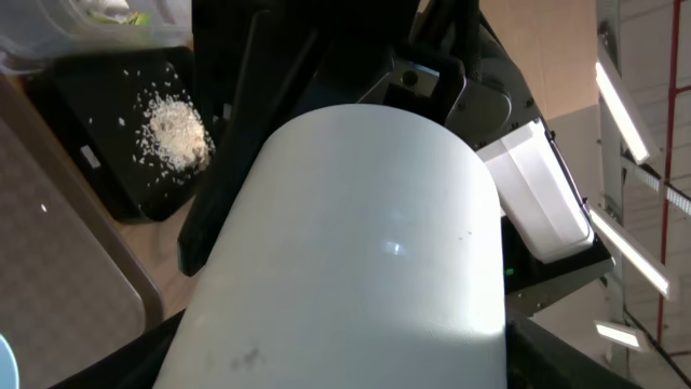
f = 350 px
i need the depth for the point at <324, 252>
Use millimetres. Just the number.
65
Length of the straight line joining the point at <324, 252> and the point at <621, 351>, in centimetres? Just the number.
473
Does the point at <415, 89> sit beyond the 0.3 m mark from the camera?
no
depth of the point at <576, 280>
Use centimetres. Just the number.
33
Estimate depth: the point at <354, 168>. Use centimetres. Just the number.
8
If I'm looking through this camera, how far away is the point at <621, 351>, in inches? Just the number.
139
